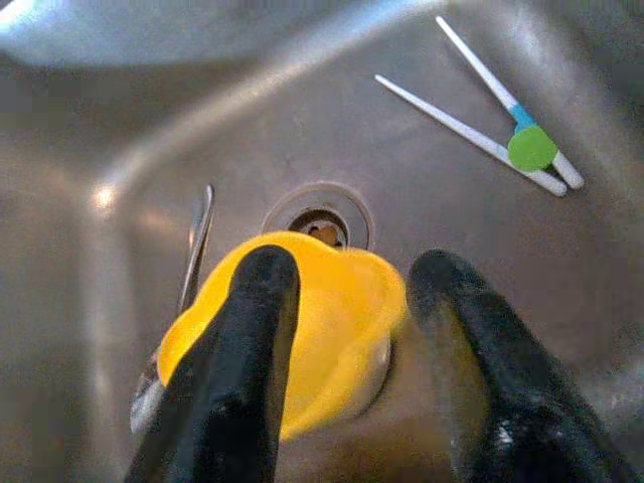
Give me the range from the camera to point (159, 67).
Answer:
29.5 centimetres
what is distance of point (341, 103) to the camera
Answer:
30.3 centimetres
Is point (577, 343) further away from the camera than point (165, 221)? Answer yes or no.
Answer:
no
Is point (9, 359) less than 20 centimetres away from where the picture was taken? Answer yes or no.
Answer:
no
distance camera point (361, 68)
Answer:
30.0 centimetres
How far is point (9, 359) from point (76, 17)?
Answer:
21.4 centimetres
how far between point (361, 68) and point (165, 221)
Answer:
20.5 centimetres
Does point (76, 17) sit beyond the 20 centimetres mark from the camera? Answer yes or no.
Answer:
yes
